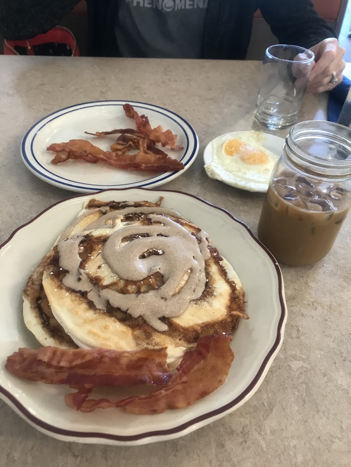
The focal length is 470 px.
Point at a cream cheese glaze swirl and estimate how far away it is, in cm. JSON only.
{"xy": [142, 263], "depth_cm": 43.3}
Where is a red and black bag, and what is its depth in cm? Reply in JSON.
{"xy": [46, 44], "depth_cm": 93.5}
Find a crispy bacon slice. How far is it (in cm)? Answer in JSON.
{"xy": [180, 386], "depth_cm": 37.4}
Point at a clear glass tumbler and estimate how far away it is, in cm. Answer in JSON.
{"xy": [283, 84], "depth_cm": 72.2}
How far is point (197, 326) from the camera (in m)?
0.41
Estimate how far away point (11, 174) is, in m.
0.60
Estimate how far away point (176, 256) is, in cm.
43.5
